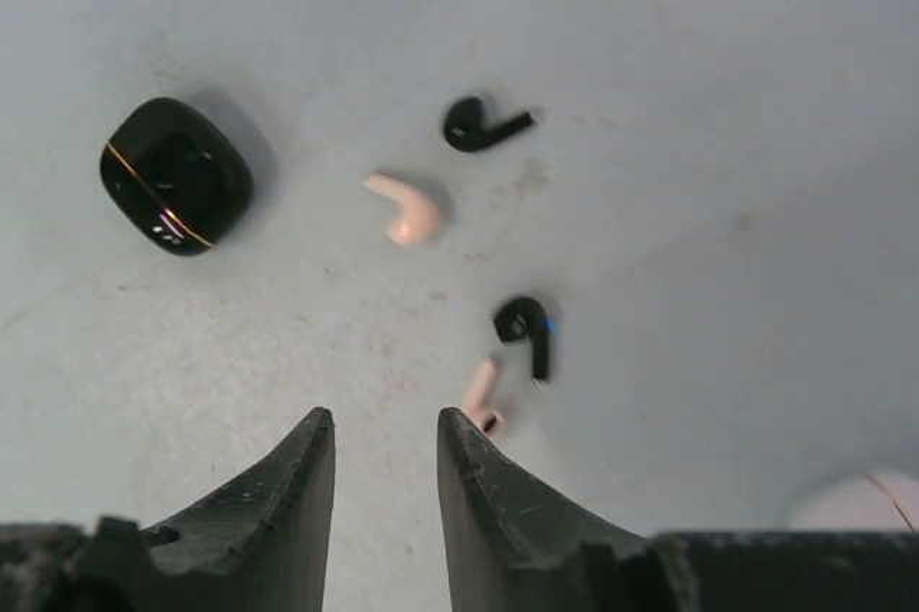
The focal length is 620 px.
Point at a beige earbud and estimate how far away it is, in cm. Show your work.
Pixel: (417, 223)
Edges: (392, 179), (422, 241)
Span in pixels = sqrt((422 - 392)^2 + (241 - 179)^2) = 69 px
Real span: about 2.4 cm
Depth = focal length * real span / span in pixels = 620 * 2.4 / 69 = 21.6 cm
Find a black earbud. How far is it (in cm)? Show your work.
Pixel: (522, 324)
Edges: (504, 303), (550, 357)
Span in pixels = sqrt((550 - 504)^2 + (357 - 303)^2) = 71 px
Real span: about 2.5 cm
Depth = focal length * real span / span in pixels = 620 * 2.5 / 71 = 21.8 cm
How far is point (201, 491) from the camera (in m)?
0.241
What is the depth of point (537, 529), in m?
0.078
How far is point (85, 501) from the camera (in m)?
0.249
